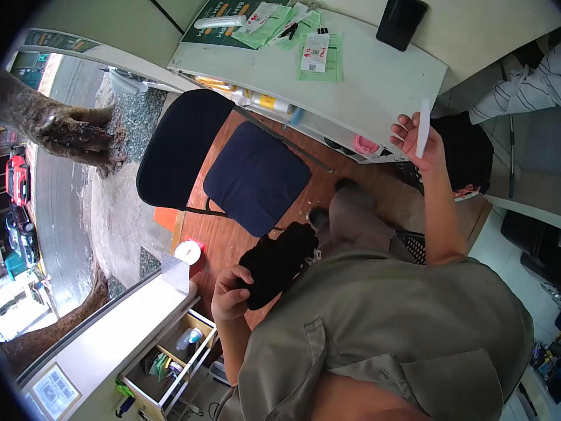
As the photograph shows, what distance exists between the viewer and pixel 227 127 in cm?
122.8

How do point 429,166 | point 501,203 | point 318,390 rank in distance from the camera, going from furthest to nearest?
1. point 501,203
2. point 429,166
3. point 318,390

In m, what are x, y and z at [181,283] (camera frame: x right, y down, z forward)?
(-0.662, 0.471, 1.262)

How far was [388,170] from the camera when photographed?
1097 mm

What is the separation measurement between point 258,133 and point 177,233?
103.7 cm

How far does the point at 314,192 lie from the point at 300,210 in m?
0.125

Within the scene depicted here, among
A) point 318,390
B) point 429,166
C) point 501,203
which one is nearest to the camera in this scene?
point 318,390

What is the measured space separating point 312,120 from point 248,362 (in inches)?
30.49

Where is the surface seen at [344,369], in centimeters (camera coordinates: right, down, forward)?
(5.4, 14.4, 14.9)

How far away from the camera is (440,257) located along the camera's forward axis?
293 mm

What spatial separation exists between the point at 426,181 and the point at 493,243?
147.9 centimetres

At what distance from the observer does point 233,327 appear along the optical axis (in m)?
0.338

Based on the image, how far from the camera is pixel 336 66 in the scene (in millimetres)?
409

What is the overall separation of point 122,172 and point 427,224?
100.47 inches

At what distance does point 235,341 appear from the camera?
338 millimetres

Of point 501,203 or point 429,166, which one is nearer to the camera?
point 429,166

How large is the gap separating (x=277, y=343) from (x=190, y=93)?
610mm

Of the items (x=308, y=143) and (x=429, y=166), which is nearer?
(x=429, y=166)

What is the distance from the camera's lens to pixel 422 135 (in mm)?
288

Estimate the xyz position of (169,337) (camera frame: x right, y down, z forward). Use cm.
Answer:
(-83.0, 89.5, 121.2)

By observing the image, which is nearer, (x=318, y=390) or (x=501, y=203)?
(x=318, y=390)

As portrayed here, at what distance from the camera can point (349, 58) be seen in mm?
400

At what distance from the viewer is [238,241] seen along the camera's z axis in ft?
4.481
